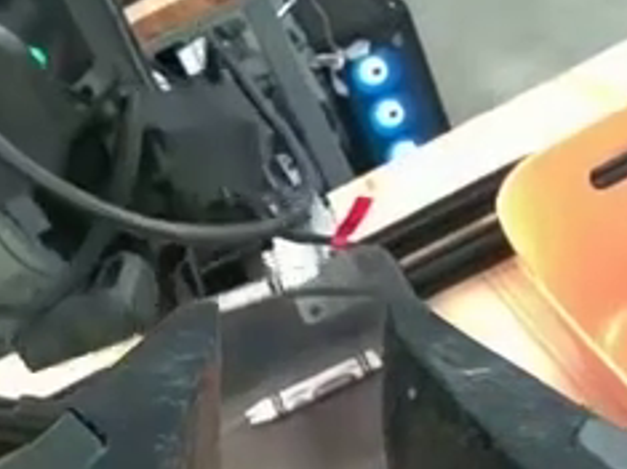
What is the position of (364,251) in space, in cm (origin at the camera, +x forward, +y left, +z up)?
(54.5, -3.0, -1.0)

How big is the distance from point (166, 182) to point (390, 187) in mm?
386

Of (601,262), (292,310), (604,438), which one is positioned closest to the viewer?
(604,438)

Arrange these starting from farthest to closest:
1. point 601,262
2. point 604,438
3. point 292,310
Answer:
point 292,310 → point 601,262 → point 604,438

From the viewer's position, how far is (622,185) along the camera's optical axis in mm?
481

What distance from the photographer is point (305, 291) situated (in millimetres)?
583

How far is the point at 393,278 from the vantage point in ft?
1.692

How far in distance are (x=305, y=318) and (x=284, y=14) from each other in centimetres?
109.1

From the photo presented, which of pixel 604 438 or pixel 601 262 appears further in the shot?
pixel 601 262

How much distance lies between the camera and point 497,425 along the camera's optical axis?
7.6cm

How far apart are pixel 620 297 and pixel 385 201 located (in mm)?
247

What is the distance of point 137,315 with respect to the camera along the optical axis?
0.323 meters

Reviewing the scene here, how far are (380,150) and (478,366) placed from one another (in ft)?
6.625

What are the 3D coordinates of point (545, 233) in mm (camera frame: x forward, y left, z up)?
(466, -120, 1)

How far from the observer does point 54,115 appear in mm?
293

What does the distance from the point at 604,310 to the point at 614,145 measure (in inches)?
3.69

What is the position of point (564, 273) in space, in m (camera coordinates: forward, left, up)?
(0.478, -0.133, -0.020)

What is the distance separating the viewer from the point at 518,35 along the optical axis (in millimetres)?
2635

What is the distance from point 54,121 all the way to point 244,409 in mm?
322

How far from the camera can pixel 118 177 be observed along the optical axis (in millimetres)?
340

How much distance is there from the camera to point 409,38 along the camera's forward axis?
1.969 meters
